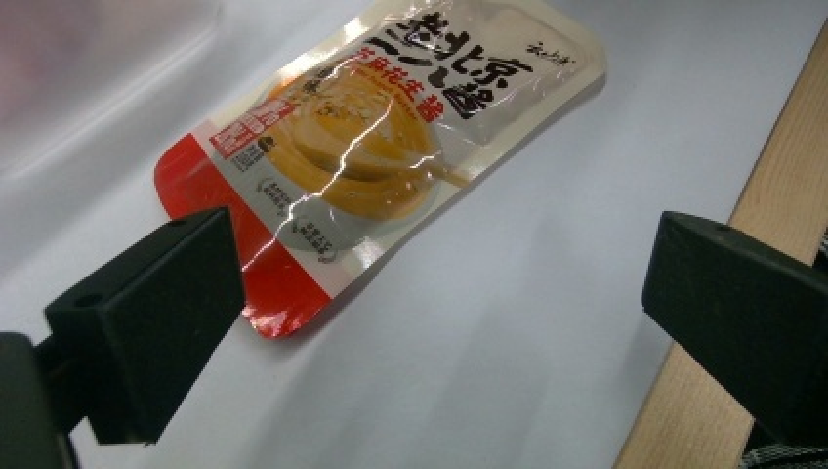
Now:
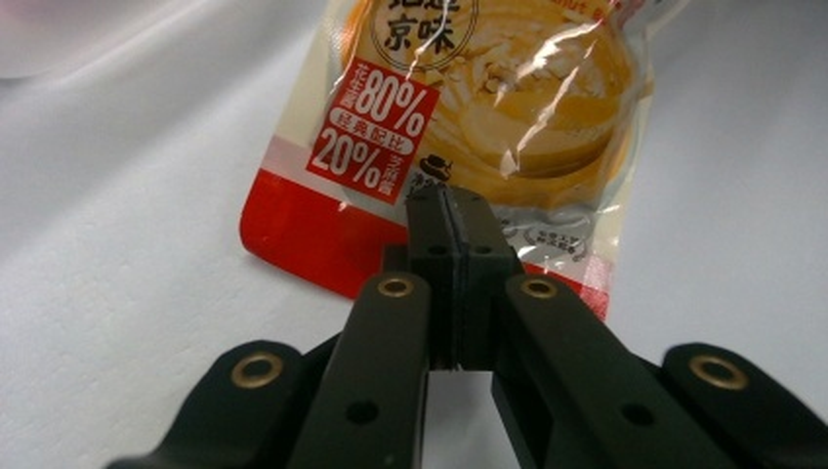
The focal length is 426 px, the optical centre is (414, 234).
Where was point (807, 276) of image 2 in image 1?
[621, 268]
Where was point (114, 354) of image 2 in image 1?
hidden
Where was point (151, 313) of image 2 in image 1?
hidden
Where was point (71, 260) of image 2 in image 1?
[16, 308]
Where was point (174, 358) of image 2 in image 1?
hidden
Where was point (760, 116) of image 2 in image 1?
[592, 133]
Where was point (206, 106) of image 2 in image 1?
[129, 178]
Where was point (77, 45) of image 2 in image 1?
[33, 143]
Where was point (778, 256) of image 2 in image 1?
[597, 253]
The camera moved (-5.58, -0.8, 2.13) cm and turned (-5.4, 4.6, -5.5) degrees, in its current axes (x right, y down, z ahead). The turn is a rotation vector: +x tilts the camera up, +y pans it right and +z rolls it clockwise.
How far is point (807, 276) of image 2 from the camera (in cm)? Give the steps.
Match in image 1: (621, 268)
Lens distortion: small
With the camera's turn undone = (621, 268) rotated by (5.4, -4.6, 5.5) degrees = (577, 245)
Disparity in x = 577 - 807 = -230 px
Pixels from centre = 577 - 414 = 163 px
Depth = (focal length * move right - pixels from centre * move ahead) / disparity = (426 * (-5.58) - 163 * 2.13) / (-230) = (-2377.08 - 347.19) / (-230) = -2724.27 / (-230) = 11.8 cm
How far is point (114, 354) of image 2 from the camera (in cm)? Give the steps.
Match in image 1: hidden, so can't triangulate
Depth ~ 10.1 cm
